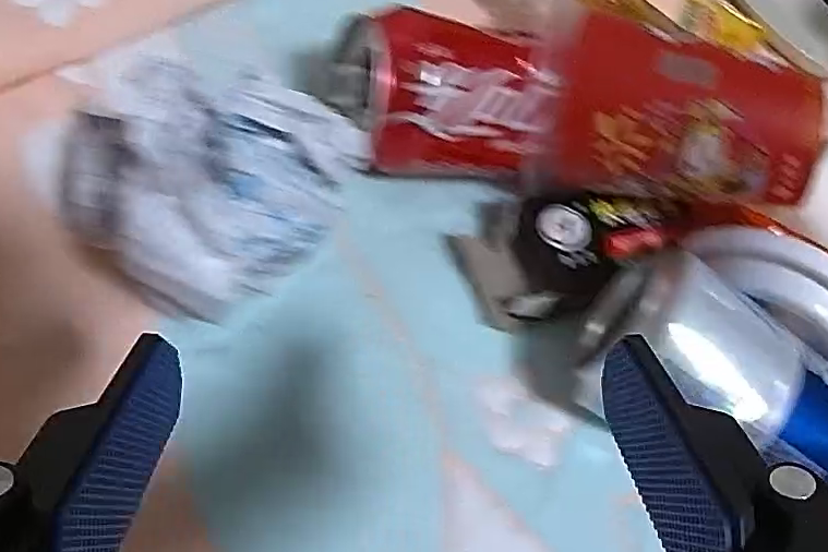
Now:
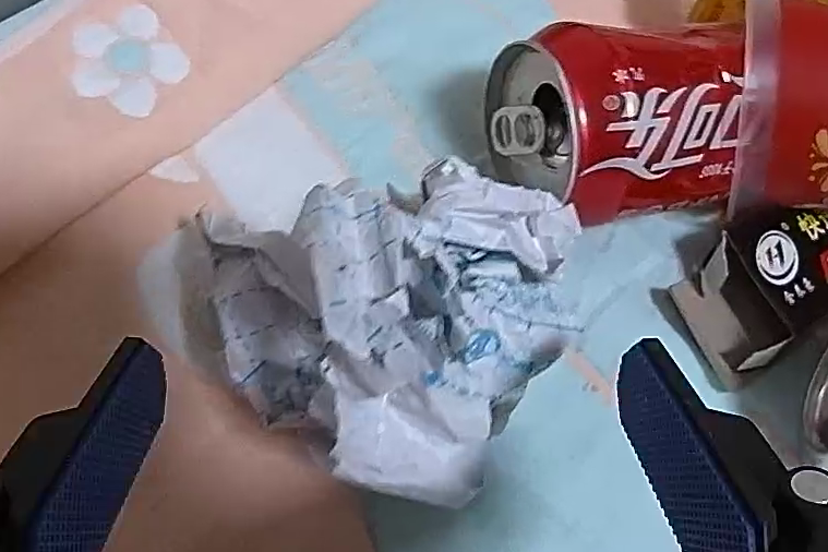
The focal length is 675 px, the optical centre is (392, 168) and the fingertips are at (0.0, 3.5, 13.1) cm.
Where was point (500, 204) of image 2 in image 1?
[291, 103]
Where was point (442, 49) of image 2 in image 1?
[313, 24]
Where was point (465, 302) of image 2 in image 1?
[237, 147]
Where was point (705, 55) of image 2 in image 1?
[510, 47]
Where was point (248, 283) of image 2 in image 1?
[105, 141]
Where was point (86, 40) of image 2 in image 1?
out of view
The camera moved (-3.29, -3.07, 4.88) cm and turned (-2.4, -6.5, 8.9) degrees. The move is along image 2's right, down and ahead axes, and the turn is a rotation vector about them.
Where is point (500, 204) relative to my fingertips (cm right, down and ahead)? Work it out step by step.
Same point in image 1: (291, 103)
Lens distortion: small
Corrected for the turn = (291, 103) rotated by (2.4, 6.5, -8.9) degrees = (357, 86)
Shift in x = 357 - 500 = -143 px
Pixels from centre = 357 - 392 = -35 px
Depth = (focal length * move right - pixels from centre * move ahead) / shift = (675 * (-3.29) - (-35) * 4.88) / (-143) = (-2220.75 - (-170.8)) / (-143) = -2049.95 / (-143) = 14.3 cm
Right of the camera = (x - centre x) * depth / focal length = (500 - 392) * 14.3 / 675 = 2.3 cm
Down from the camera = (y - centre y) * depth / focal length = (204 - 168) * 14.3 / 675 = 0.8 cm
Offset = (right, down, depth) - fingertips = (2.3, 0.8, 14.3) - (0.0, 3.5, 13.1) = (2.3, -2.7, 1.2) cm
Between the fingers? no
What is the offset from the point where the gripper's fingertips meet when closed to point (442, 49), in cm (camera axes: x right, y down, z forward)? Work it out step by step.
Same point in image 1: (313, 24)
Lens distortion: small
Corrected for the turn = (313, 24) rotated by (2.4, 6.5, -8.9) degrees = (366, 4)
Shift in x = 366 - 442 = -76 px
Pixels from centre = 366 - 392 = -26 px
Depth = (focal length * move right - pixels from centre * move ahead) / shift = (675 * (-3.29) - (-26) * 4.88) / (-76) = (-2220.75 - (-126.88)) / (-76) = -2093.87 / (-76) = 27.6 cm
Right of the camera = (x - centre x) * depth / focal length = (442 - 392) * 27.6 / 675 = 2.0 cm
Down from the camera = (y - centre y) * depth / focal length = (49 - 168) * 27.6 / 675 = -4.9 cm
Offset = (right, down, depth) - fingertips = (2.0, -4.9, 27.6) - (0.0, 3.5, 13.1) = (2.0, -8.4, 14.5) cm
Between the fingers? no
